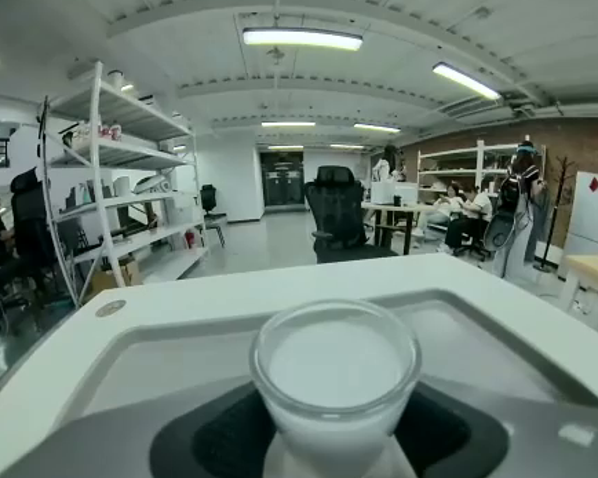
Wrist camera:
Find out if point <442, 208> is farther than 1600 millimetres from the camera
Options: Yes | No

Yes

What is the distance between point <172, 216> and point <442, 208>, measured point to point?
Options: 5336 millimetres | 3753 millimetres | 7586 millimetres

3753 millimetres

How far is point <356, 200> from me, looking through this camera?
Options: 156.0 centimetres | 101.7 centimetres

156.0 centimetres

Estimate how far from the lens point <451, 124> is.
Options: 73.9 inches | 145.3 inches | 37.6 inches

145.3 inches

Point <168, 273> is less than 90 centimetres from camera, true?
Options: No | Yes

No

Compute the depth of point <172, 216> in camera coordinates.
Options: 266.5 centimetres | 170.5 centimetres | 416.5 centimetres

266.5 centimetres

